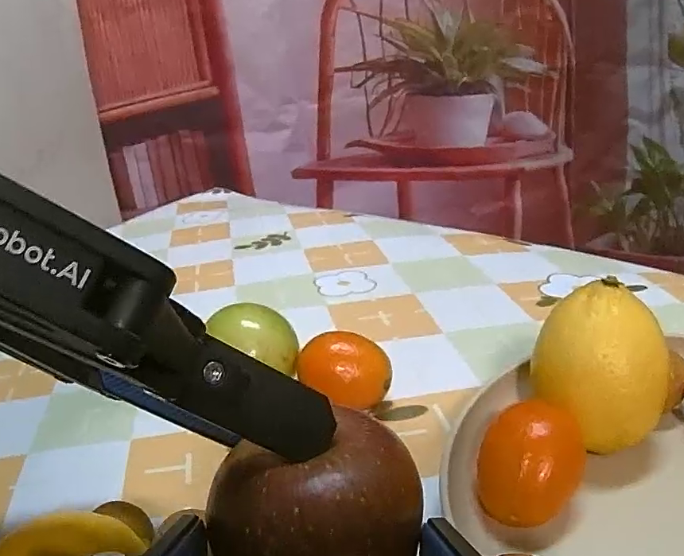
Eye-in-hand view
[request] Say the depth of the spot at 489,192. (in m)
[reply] I'd estimate 0.938 m.
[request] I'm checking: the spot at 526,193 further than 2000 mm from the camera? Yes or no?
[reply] no
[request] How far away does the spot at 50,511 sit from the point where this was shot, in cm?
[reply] Roughly 20.8 cm.
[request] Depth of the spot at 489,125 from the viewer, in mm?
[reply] Roughly 897 mm from the viewpoint.
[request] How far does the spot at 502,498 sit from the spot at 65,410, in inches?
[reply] Somewhere around 8.7 in.
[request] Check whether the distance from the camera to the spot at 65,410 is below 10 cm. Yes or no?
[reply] no
